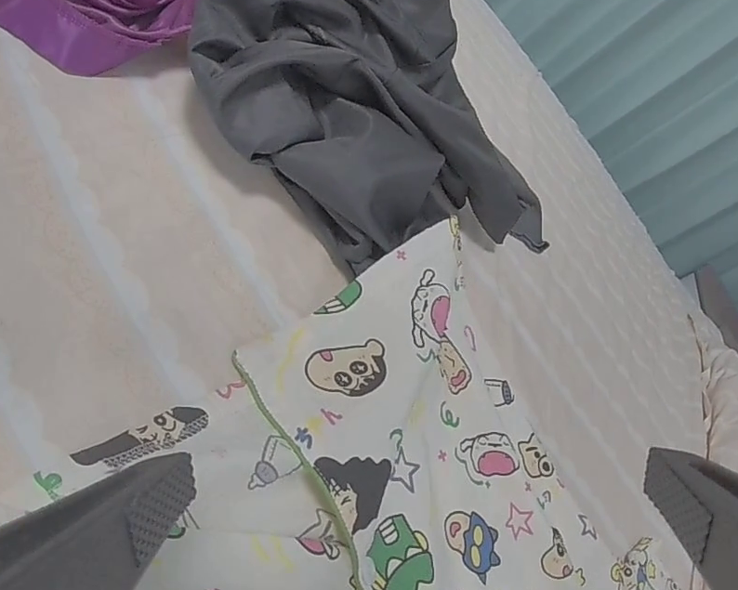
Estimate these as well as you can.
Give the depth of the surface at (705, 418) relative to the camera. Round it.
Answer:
I'd estimate 0.72 m.
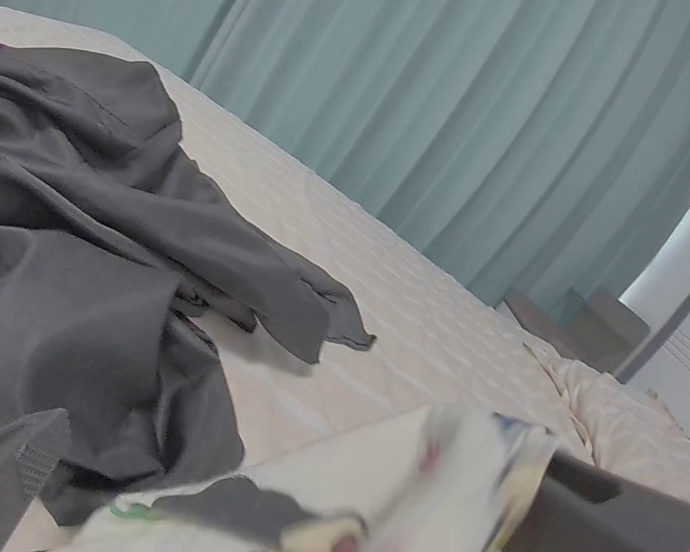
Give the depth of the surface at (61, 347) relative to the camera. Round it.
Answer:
I'd estimate 0.11 m.
